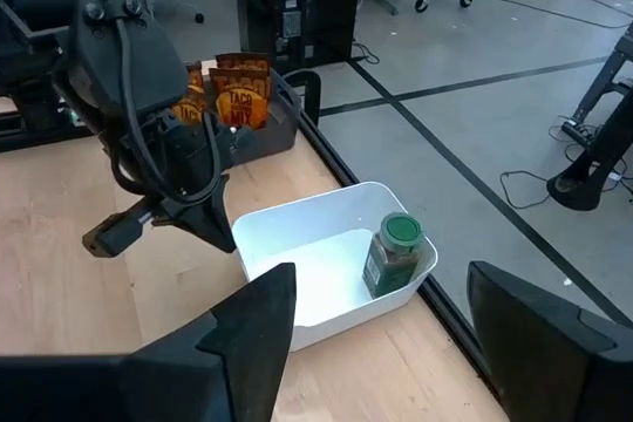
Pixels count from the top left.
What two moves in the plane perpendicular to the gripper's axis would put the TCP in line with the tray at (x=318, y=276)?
Left 4.2 centimeters, down 17.7 centimeters
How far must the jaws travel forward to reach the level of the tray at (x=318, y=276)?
30.9 centimeters
